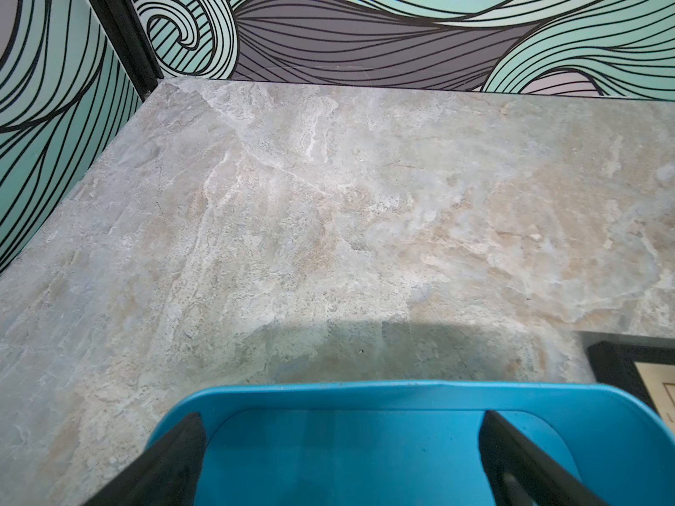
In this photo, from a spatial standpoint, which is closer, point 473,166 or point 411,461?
point 411,461

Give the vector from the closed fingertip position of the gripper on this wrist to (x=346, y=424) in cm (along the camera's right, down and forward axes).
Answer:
(0.4, 3.1, 5.4)

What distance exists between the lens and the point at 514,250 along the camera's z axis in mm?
214

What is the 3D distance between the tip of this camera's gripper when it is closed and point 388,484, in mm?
68

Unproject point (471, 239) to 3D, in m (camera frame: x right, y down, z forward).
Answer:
(0.104, -0.009, 0.220)

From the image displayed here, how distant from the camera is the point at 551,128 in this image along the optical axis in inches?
12.05

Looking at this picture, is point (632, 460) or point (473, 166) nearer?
point (632, 460)

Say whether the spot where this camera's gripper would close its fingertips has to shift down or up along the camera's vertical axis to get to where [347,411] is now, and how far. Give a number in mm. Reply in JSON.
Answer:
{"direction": "down", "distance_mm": 26}

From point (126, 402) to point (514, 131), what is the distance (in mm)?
391

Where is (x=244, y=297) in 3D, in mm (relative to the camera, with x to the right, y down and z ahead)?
(-63, 28, 193)

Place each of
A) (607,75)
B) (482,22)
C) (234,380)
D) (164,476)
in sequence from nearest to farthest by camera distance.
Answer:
(164,476), (234,380), (482,22), (607,75)

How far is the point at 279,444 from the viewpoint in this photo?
5.59 inches

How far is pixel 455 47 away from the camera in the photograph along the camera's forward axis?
1.166 feet

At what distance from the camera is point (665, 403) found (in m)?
0.140

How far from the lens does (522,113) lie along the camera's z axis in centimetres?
32.3

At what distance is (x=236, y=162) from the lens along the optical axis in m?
0.273

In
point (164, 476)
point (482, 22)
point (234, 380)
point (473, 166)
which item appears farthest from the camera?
point (482, 22)

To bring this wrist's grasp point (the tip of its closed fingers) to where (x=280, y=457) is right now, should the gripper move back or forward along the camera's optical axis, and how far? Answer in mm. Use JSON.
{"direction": "forward", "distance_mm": 46}

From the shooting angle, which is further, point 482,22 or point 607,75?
point 607,75

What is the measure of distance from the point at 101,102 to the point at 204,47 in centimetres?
13.7

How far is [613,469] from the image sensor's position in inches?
4.55

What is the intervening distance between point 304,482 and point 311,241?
140mm

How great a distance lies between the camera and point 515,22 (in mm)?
336

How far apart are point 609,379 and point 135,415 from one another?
261mm

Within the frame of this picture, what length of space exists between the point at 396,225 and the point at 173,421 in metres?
0.182

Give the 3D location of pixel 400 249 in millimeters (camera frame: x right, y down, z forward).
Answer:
(48, -2, 215)

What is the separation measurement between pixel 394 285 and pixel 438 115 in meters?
0.217
